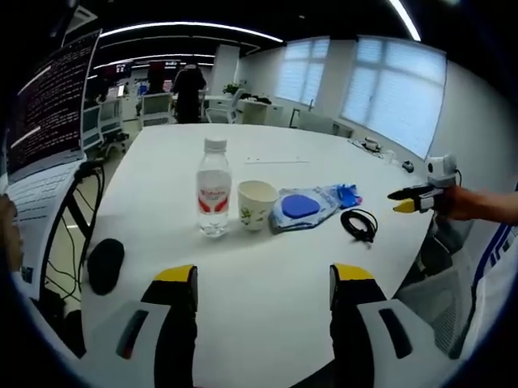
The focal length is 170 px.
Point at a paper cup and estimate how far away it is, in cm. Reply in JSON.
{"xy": [257, 196], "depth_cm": 30.8}
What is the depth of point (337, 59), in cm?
231.8
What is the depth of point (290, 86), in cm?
355.5
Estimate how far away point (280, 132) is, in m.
1.075
